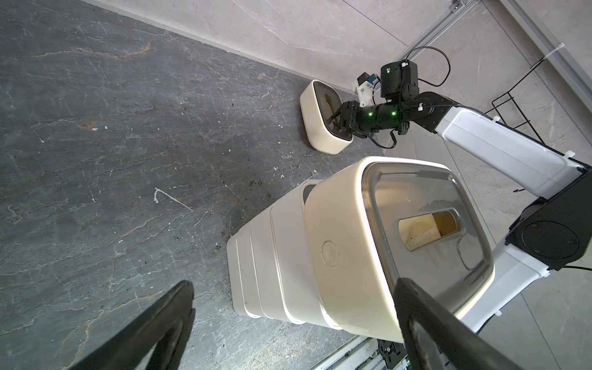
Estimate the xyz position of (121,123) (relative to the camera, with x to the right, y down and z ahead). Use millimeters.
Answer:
(-296, -86, 354)

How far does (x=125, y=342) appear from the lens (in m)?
0.06

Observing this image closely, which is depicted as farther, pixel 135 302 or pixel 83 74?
pixel 83 74

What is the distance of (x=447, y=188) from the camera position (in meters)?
0.21

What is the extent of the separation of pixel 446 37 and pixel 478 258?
2.637 ft

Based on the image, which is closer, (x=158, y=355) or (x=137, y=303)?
(x=158, y=355)

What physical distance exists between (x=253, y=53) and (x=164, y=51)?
10.02 inches

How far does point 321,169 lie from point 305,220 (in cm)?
40.8

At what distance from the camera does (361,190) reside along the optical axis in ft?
0.46

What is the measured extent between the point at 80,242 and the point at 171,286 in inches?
5.00

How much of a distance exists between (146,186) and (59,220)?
10.2cm

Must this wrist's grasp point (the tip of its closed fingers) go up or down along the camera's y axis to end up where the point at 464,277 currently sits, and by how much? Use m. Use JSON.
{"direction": "down", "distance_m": 0.026}

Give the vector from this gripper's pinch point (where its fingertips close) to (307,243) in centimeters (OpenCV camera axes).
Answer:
(1.1, 0.3, 8.4)

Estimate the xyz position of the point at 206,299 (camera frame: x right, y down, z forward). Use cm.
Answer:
(-13.8, 17.9, 32.2)

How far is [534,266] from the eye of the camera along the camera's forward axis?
31.2cm

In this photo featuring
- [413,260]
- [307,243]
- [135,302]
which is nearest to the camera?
[413,260]

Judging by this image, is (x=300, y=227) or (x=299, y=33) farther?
(x=299, y=33)

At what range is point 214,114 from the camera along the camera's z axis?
18.04 inches

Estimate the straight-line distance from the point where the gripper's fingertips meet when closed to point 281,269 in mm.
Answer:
124

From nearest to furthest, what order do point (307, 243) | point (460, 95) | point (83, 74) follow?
1. point (307, 243)
2. point (83, 74)
3. point (460, 95)

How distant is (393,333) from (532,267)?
35.9 cm

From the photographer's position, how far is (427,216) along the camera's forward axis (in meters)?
0.17

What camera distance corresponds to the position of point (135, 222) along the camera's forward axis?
0.31m

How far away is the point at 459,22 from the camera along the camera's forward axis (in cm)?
67.2

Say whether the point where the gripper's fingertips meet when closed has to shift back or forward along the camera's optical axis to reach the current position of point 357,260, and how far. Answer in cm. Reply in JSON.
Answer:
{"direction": "forward", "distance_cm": 3.5}

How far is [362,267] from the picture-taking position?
0.419 ft

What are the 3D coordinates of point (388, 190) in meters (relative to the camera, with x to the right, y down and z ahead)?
(0.070, 0.009, 0.154)
